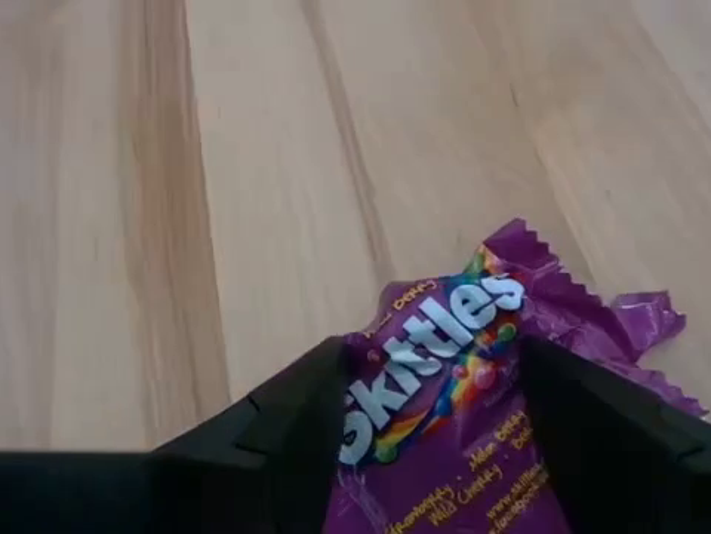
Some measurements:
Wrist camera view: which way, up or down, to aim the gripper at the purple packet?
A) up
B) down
B) down

